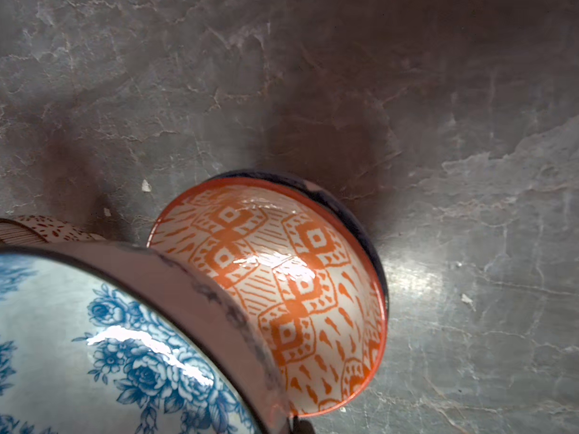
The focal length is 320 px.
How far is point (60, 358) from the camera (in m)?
0.13
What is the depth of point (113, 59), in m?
0.20
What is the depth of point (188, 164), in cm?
20.9
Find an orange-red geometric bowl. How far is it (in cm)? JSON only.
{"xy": [274, 285], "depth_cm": 19.5}
